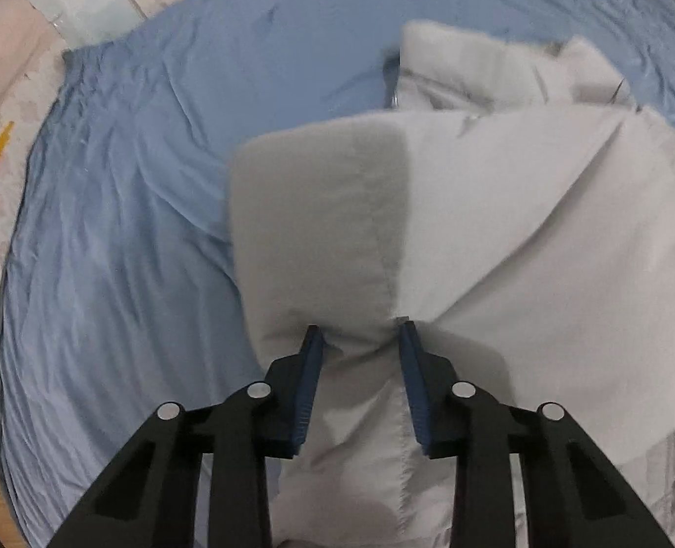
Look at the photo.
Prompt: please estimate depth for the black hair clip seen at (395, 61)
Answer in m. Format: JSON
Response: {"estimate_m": null}

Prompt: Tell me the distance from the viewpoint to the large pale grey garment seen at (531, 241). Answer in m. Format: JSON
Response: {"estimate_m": 0.103}

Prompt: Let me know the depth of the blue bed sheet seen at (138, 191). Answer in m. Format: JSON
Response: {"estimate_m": 0.276}

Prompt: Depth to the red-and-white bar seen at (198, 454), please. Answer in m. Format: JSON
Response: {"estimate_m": null}

